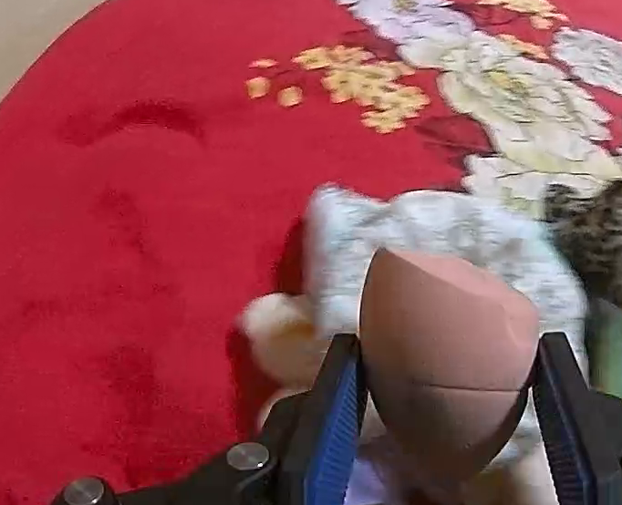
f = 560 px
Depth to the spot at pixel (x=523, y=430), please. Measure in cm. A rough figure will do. Roughly 16 cm from the viewpoint.
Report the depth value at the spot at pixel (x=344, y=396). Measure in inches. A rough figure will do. It's 4 in away.
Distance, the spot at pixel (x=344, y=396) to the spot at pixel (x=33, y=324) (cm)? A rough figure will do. Looks like 17 cm.
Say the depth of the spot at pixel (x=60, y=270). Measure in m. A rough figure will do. It's about 0.24 m away.
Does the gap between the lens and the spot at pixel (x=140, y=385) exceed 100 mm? yes
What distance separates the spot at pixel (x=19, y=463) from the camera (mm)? It's about 183 mm away.
